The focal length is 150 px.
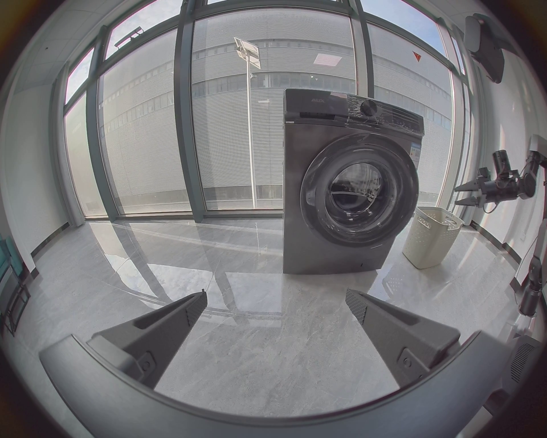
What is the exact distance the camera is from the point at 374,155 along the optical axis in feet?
1.522

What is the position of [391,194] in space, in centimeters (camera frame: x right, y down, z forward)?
(50.9, -10.6, 53.0)

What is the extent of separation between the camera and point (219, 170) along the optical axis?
1.251 m

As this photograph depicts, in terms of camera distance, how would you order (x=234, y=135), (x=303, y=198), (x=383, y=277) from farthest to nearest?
1. (x=234, y=135)
2. (x=383, y=277)
3. (x=303, y=198)

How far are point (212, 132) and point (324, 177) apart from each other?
107.9 centimetres

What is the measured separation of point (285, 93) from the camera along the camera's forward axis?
1.270 feet

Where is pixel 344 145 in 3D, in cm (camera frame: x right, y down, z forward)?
(24.8, -26.0, 45.7)

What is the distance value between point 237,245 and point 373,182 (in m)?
0.901

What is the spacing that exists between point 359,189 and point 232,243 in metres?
0.871

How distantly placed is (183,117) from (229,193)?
779mm

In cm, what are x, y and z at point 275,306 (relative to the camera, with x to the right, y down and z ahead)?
(0.7, 40.1, 61.4)

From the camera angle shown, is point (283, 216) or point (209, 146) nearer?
point (283, 216)

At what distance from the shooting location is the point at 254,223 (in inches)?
50.76

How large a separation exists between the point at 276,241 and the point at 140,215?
1648mm

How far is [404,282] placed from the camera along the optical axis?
0.643m

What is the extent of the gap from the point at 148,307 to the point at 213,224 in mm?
867

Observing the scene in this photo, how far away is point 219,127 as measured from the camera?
107.1 centimetres

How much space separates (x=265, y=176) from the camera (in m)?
1.271

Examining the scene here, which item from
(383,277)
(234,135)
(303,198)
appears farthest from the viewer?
(234,135)

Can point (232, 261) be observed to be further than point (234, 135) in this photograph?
No

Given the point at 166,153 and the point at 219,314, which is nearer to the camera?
the point at 219,314

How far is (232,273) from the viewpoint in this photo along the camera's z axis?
795 mm

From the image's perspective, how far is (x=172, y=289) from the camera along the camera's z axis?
66.8 centimetres
